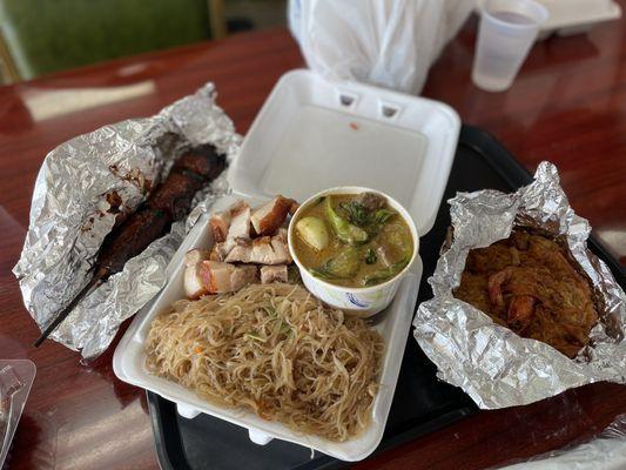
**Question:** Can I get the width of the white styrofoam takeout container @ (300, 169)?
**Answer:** It measures about 20.9 cm.

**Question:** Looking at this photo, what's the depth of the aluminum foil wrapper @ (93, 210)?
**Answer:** The camera is 56.7 cm from the aluminum foil wrapper @ (93, 210).

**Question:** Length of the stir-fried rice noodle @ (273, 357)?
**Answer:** Roughly 16.8 cm.

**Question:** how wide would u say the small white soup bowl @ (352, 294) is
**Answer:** Around 9.7 cm across.

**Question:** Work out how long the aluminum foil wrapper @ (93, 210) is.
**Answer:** Maybe 23.9 cm.

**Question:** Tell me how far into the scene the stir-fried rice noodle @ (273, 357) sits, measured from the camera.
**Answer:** It's roughly 49.1 cm from the lens.

